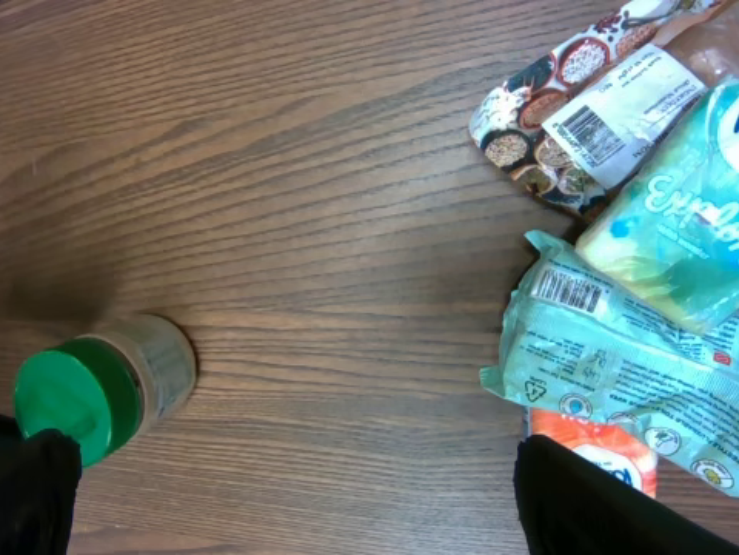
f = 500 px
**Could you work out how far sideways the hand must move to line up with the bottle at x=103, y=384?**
3.8 inches to the left

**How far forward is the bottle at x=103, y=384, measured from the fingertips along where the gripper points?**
around 4.7 inches

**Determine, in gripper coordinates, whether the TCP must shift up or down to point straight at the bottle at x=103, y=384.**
down

